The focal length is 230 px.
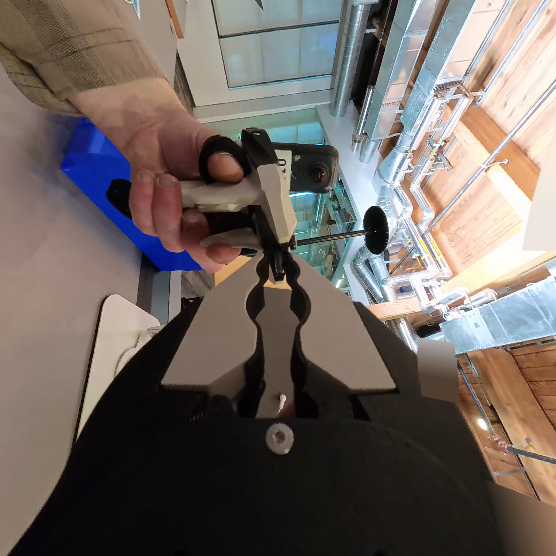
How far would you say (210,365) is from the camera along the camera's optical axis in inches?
2.72

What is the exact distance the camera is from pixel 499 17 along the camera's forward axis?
83.89 inches

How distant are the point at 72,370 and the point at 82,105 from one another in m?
0.266

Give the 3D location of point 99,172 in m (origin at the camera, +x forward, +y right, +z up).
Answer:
(0.301, -0.230, 0.136)

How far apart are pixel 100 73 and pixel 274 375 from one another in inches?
15.17

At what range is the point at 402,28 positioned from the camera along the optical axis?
8.025 ft

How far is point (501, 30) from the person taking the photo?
85.68 inches

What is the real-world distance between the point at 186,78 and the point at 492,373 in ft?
20.645

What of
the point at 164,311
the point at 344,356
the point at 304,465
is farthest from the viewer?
the point at 164,311

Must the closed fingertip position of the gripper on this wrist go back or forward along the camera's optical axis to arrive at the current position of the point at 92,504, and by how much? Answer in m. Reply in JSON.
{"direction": "back", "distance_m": 0.112}

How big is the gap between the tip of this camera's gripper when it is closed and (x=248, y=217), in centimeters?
4.9

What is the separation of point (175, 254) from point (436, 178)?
392.3 centimetres

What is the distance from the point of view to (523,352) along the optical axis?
2.443 m

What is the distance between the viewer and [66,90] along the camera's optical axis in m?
0.176

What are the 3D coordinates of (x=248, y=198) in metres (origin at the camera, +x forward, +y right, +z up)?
(0.138, -0.018, 0.047)

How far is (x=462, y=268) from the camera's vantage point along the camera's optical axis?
3048 mm

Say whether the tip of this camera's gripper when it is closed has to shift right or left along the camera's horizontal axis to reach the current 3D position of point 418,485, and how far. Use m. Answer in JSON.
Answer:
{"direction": "right", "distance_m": 0.026}

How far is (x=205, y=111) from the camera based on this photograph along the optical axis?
177.13 inches

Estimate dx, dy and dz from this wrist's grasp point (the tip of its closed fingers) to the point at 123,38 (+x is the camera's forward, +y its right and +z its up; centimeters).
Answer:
(2.0, -11.5, 16.3)

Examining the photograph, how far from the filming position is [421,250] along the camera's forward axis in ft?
9.317

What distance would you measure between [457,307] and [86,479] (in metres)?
3.023

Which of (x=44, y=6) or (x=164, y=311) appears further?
(x=164, y=311)

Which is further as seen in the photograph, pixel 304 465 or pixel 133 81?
pixel 133 81

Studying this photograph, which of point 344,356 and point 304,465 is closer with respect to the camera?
point 304,465

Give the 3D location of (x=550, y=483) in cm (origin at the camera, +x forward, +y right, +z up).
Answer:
(208.2, 242.8, -183.1)

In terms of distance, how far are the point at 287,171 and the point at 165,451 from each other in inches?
9.57

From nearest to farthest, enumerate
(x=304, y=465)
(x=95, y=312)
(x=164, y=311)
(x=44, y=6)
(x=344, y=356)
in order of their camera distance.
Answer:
(x=304, y=465) → (x=344, y=356) → (x=44, y=6) → (x=95, y=312) → (x=164, y=311)
